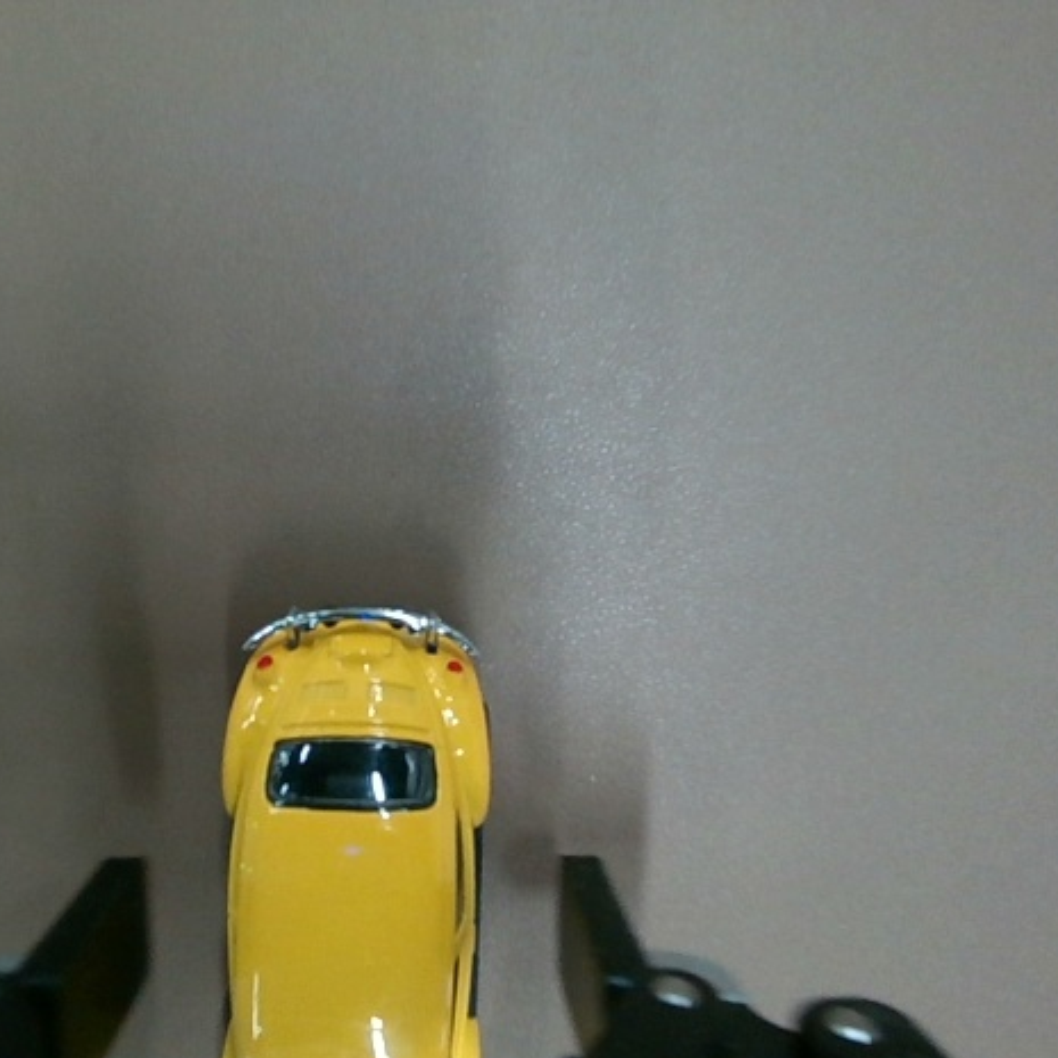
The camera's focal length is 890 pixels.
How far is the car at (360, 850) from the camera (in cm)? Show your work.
Real span ≈ 3.5 cm
Opposite edges: (231, 848), (479, 852)
Apparent span = √((479 − 231)² + (852 − 848)²) = 248 px
Depth = focal length × real span ÷ apparent span = 890 × 3.5 ÷ 248 = 12.6 cm
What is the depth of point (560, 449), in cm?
14.7
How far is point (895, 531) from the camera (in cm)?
14.7
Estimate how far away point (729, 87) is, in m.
0.141
